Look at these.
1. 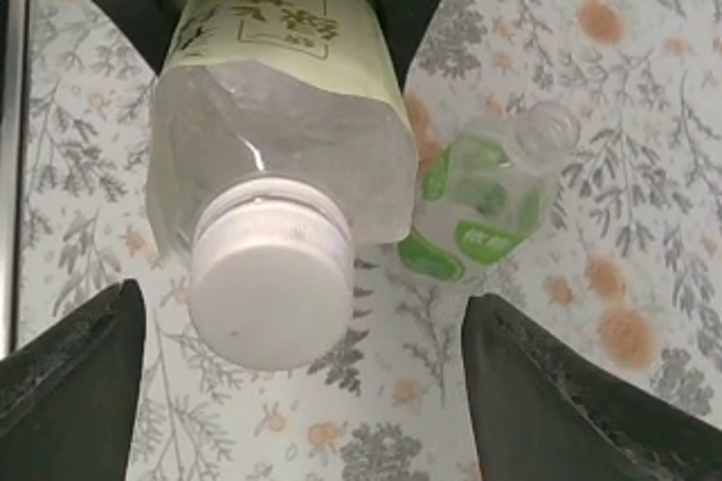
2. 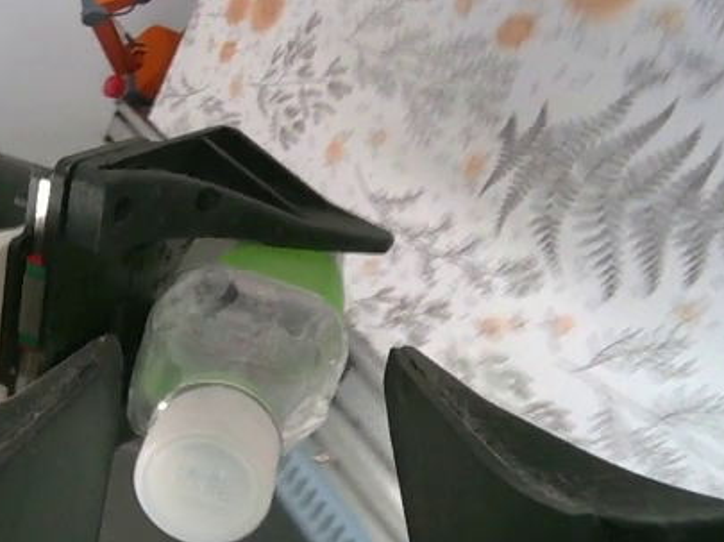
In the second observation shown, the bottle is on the left.
